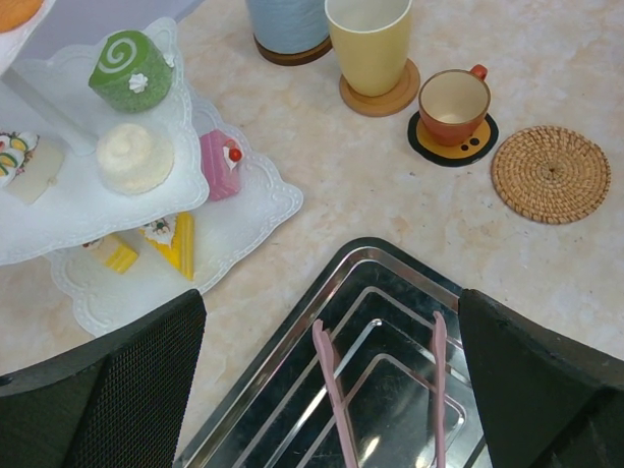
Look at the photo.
The wooden coaster at (550, 165) is approximately 0.109 meters in width.
